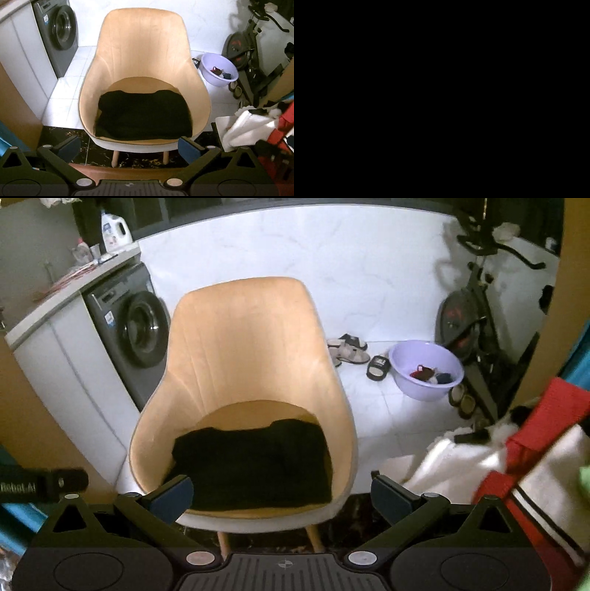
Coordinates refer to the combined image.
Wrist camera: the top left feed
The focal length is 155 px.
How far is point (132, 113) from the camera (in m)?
0.672
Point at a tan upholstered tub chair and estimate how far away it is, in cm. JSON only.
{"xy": [140, 47], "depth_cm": 70.8}
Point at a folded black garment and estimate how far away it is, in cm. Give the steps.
Pixel: (144, 117)
Endpoints: (99, 115), (190, 114)
Size in pixels = sqrt((190 - 99)^2 + (115 - 114)^2) = 91 px
Physical size ≈ 40.6 cm
Depth = focal length * physical size / size in pixels = 155 * 40.6 / 91 = 69.2 cm
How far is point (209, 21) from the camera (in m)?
1.361
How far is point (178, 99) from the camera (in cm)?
71.7
